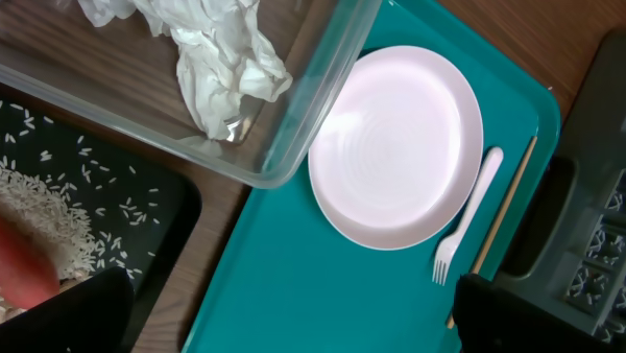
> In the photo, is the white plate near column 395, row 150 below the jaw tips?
no
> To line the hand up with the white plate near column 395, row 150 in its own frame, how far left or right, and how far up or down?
9.8 centimeters right, 5.9 centimeters down
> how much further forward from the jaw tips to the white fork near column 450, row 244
21.8 centimeters
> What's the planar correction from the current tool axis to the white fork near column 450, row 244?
16.8 centimeters right, 16.3 centimeters down
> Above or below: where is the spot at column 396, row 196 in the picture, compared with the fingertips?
above
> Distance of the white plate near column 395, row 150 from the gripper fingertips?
25.7 centimeters
